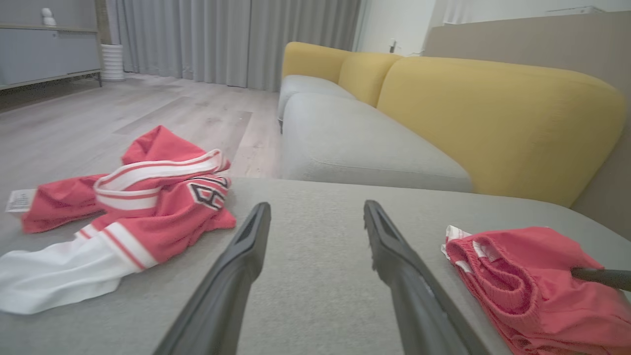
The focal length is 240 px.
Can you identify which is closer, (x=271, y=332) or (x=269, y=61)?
(x=271, y=332)

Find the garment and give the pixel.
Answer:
(532, 276)

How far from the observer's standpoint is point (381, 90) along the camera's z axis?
5.268 ft

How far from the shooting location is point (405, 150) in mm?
763

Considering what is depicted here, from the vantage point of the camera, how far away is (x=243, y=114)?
7.203ft

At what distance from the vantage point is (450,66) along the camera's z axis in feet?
3.313

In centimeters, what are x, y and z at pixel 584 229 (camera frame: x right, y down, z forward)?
(55.0, 8.4, 46.5)

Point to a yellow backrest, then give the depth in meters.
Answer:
(493, 113), 0.751 meters

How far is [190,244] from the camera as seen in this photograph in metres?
0.255

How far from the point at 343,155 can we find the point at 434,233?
384 mm

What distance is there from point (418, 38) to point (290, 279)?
83.22 inches

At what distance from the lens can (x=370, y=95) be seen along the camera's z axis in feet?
5.650

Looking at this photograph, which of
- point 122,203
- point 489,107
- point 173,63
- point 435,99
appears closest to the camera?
point 122,203

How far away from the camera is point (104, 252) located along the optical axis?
0.198 metres

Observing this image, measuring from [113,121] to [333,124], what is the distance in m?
1.574

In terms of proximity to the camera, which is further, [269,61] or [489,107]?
[269,61]

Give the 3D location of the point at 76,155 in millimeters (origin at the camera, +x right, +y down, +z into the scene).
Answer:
(-1147, -157, 1103)

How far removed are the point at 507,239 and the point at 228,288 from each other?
317mm

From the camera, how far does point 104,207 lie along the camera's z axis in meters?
0.238
